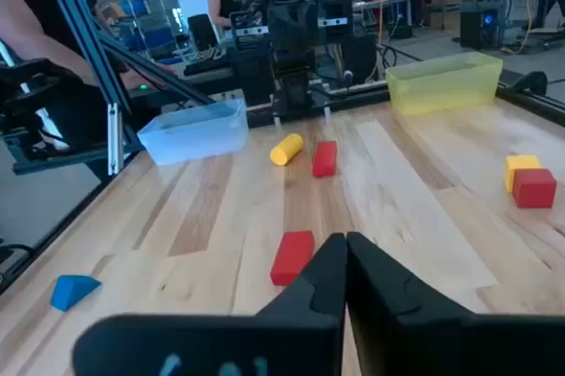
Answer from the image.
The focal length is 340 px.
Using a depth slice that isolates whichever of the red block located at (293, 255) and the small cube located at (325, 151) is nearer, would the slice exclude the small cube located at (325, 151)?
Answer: yes
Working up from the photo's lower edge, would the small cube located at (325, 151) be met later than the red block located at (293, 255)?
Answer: yes
